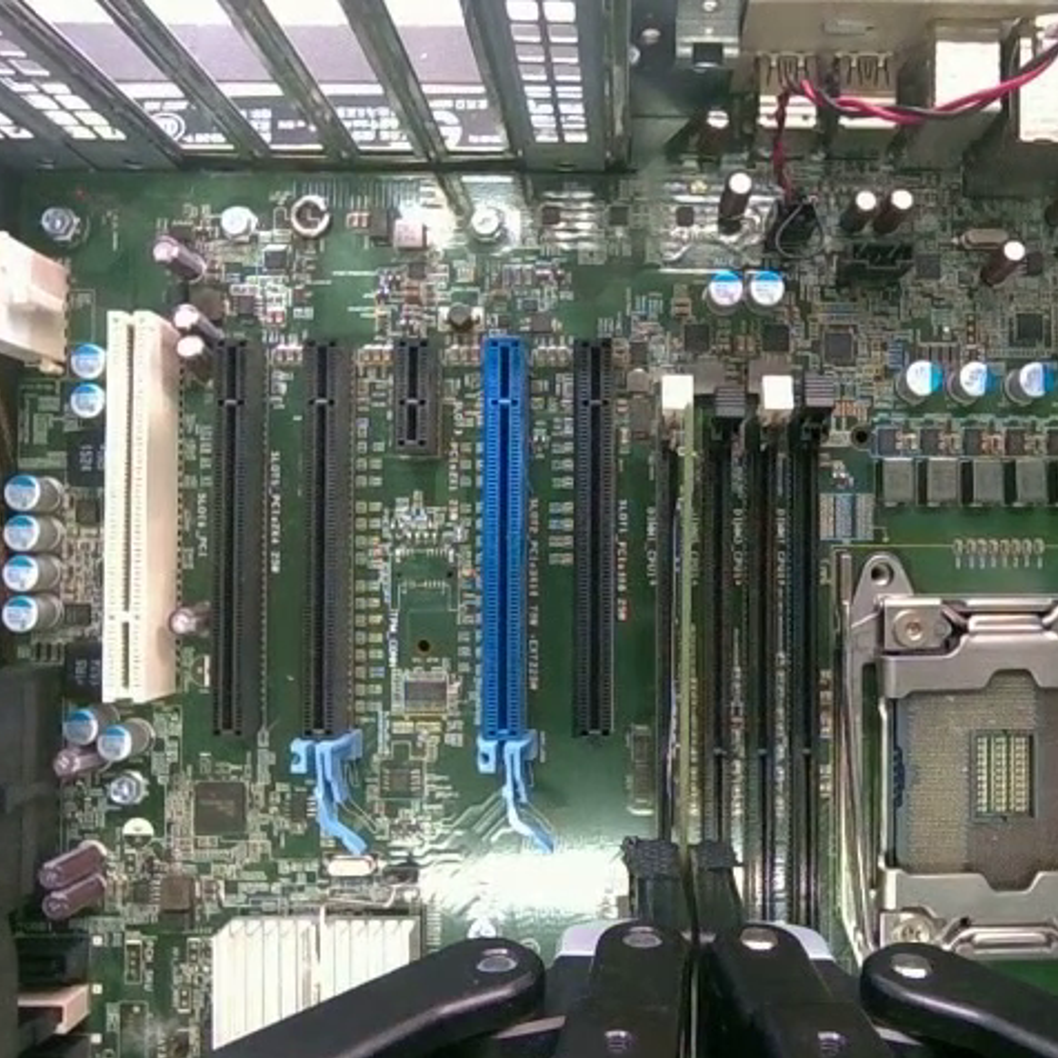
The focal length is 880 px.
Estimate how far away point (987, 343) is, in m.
0.209
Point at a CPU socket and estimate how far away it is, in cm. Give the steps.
Pixel: (1007, 812)
Endpoints: (1014, 596), (1014, 956)
Apparent size = 956 − 596 = 360 px
True size ≈ 8.4 cm
Depth = focal length × true size ÷ apparent size = 880 × 8.4 ÷ 360 = 20.5 cm
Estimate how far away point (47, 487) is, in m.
0.199
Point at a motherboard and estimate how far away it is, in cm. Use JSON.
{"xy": [539, 512], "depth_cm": 20.6}
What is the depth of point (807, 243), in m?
0.208
